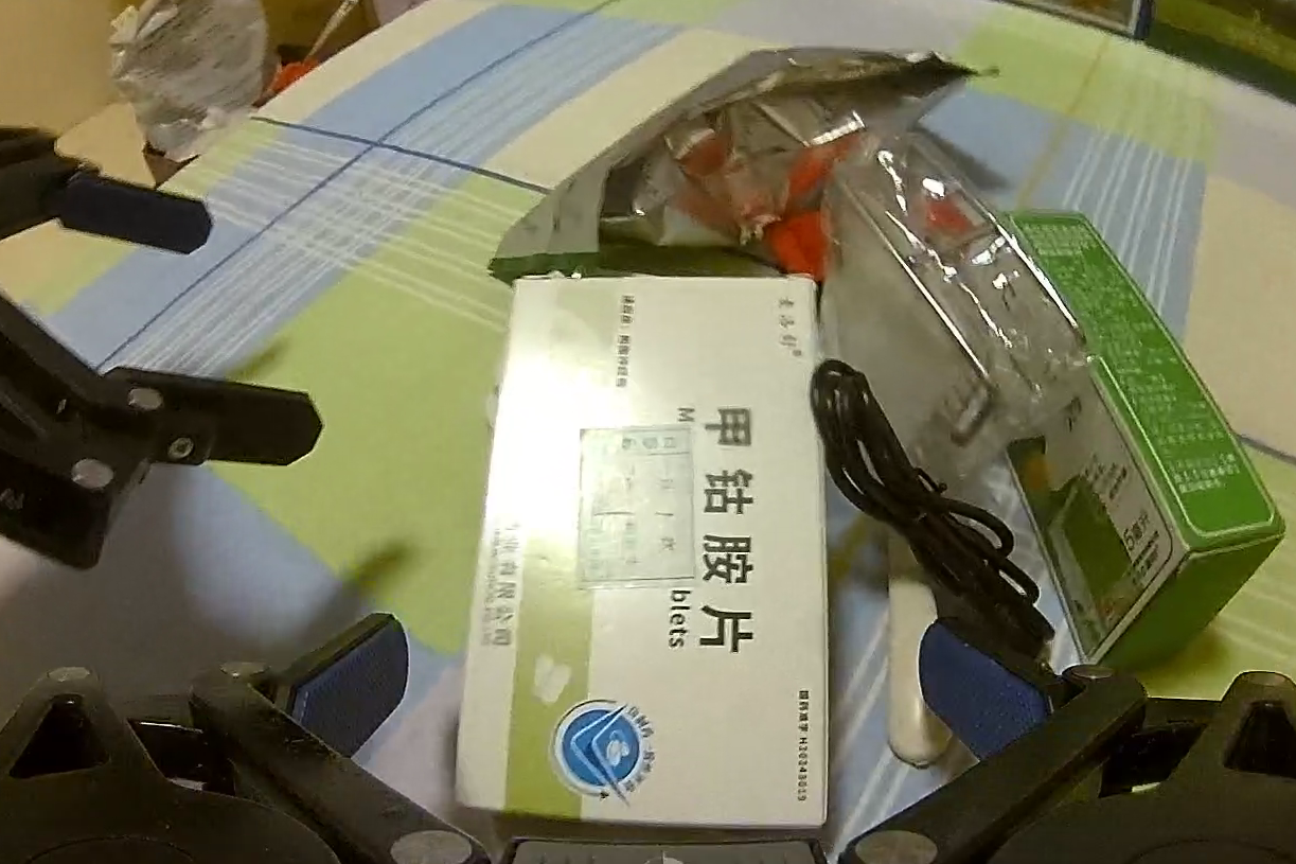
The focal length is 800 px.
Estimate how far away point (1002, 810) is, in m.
0.060
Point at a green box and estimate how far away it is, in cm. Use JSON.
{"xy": [1152, 421], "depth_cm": 14.3}
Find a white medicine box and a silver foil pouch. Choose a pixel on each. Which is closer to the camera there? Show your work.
White medicine box: pixel (653, 527), depth: about 15.5 cm
Silver foil pouch: pixel (750, 122), depth: about 24.5 cm
Comparison: 15.5 < 24.5
Closer: white medicine box
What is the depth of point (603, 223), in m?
0.217
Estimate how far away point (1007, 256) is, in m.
0.162
